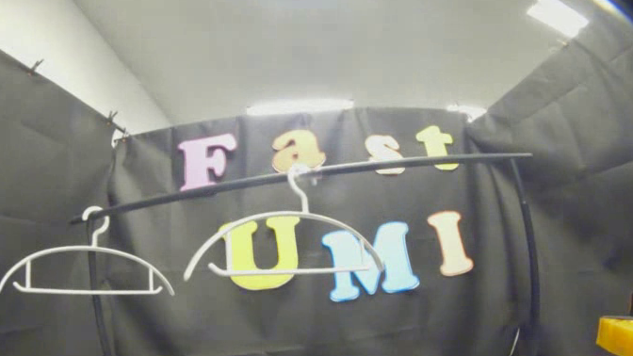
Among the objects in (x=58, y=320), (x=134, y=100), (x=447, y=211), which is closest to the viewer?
(x=58, y=320)

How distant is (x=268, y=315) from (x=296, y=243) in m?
0.32

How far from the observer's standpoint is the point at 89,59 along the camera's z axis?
1.60 meters

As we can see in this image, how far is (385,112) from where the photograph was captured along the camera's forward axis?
1429mm

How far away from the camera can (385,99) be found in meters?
2.94

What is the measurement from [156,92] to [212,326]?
2.66 meters

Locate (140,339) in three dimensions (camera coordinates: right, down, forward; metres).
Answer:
(-0.652, 0.653, 0.821)

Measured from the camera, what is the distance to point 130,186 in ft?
3.96

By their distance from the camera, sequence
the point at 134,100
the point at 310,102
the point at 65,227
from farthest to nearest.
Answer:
the point at 310,102 → the point at 134,100 → the point at 65,227

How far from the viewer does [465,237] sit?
1.05 m

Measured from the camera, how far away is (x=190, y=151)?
4.460 ft

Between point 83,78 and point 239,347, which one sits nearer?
point 239,347

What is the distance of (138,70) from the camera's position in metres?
2.31

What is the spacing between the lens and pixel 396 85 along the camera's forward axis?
2.76 metres

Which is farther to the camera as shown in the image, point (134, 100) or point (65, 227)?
point (134, 100)

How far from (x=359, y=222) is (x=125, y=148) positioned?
1.21 meters

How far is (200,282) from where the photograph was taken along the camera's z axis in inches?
38.52

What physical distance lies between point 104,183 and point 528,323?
6.304 feet

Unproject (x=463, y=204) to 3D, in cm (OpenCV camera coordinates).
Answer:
(59.8, 9.1, 111.8)

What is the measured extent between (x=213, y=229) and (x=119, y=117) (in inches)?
42.48

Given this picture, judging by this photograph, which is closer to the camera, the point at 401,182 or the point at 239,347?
the point at 239,347

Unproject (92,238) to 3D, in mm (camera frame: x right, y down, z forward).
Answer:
(-462, 117, 488)

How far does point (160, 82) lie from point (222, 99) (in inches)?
25.94
